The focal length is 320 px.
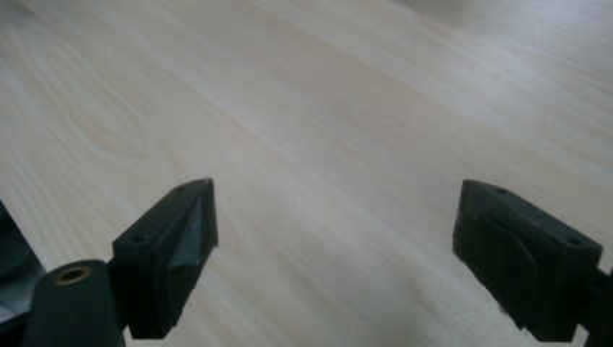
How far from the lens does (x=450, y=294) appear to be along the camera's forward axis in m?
0.12

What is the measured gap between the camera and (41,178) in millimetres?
162

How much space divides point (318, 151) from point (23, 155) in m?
0.16

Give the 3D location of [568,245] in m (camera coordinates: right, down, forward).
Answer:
(0.052, 0.014, 0.061)

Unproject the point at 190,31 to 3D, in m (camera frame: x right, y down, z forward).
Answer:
(-0.079, -0.098, 0.215)

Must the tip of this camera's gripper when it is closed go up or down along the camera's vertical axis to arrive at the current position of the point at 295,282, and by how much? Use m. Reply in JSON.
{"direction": "down", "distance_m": 0.039}

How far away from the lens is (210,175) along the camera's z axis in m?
0.16

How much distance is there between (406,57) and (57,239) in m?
0.21

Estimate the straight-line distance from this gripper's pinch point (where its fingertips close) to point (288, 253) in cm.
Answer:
4.0

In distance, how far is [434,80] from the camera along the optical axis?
182 mm

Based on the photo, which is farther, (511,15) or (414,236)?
(511,15)

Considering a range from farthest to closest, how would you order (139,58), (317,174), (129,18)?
(129,18) > (139,58) > (317,174)

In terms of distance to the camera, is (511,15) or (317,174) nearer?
(317,174)

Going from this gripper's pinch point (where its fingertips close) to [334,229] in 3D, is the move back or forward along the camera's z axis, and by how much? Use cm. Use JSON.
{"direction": "forward", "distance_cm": 2.8}

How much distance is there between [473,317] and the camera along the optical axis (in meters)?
0.12

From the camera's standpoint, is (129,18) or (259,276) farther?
(129,18)

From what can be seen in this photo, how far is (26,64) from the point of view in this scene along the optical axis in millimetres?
207

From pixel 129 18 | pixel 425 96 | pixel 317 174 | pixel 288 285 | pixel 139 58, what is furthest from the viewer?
pixel 129 18

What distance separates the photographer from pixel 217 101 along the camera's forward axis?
0.594ft

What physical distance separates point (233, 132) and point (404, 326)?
0.400 feet

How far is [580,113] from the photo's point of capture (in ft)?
0.54

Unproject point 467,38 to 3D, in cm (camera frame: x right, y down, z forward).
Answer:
(10.3, -8.6, 19.8)

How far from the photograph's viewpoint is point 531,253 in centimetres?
6.8

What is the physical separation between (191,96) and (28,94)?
0.344 feet

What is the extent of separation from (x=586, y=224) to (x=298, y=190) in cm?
12.7

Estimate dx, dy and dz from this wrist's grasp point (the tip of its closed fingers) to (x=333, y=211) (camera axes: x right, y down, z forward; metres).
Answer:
(0.004, 0.011, 0.032)

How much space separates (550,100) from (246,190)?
17.0 cm
